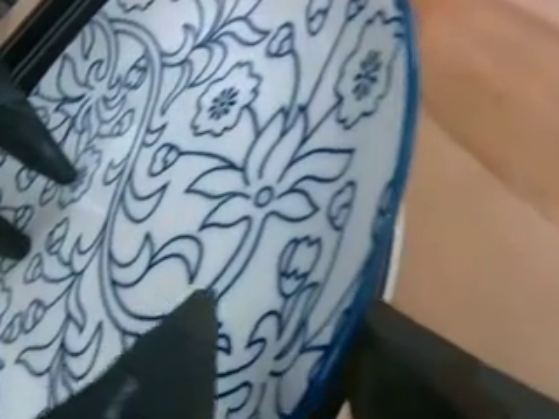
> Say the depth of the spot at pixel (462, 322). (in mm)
144mm
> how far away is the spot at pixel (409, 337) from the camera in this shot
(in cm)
8.4cm
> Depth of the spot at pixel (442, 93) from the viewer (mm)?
181mm
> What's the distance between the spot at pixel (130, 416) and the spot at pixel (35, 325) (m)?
0.149m
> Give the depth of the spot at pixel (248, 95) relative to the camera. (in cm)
16.8cm
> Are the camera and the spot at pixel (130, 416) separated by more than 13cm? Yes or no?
no
